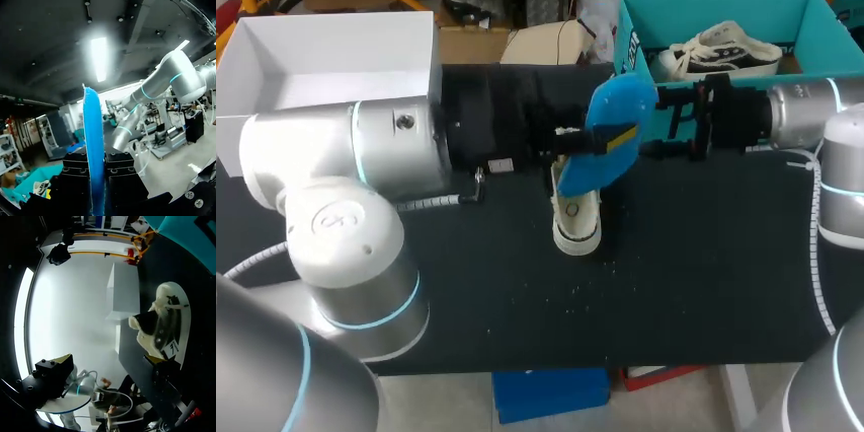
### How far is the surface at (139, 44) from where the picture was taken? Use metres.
2.77 m.

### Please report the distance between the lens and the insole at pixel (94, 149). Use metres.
0.08 m.

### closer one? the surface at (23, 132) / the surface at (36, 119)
The surface at (23, 132).

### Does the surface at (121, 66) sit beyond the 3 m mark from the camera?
Yep.

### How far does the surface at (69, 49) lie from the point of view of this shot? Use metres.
2.32 m.

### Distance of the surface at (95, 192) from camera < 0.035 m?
Nope.

